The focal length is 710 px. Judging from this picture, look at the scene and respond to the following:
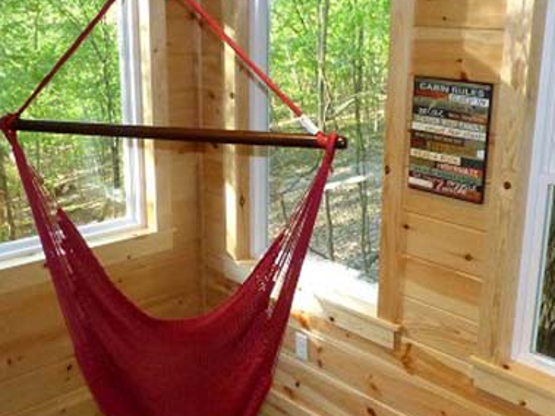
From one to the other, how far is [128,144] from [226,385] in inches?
51.2

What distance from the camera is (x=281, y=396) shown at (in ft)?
10.3

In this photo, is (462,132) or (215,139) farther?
(462,132)

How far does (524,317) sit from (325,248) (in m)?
1.03

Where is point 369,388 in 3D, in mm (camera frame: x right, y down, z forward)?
(359, 700, 2743)

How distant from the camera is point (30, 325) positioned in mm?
2888

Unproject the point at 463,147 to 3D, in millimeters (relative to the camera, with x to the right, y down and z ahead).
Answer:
(590, -193, 2218)

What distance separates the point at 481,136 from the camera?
2169mm

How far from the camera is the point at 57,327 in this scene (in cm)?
297

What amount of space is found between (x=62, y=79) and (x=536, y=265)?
6.50ft

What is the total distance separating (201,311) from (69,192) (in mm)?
866

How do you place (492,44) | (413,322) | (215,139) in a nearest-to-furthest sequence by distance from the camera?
1. (215,139)
2. (492,44)
3. (413,322)

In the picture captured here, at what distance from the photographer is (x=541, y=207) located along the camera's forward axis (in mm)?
2103

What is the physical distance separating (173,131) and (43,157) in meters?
1.32

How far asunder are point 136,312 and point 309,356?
993 mm

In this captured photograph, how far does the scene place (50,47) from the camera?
2891 mm

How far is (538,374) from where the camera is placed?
2202mm

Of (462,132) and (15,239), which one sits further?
(15,239)

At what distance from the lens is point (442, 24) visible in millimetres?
2218

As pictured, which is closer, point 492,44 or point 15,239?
point 492,44

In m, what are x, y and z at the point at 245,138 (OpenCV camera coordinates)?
(-0.08, -0.17, 1.75)

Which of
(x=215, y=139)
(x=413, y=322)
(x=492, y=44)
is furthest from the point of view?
(x=413, y=322)

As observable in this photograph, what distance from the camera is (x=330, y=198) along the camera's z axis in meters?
3.02
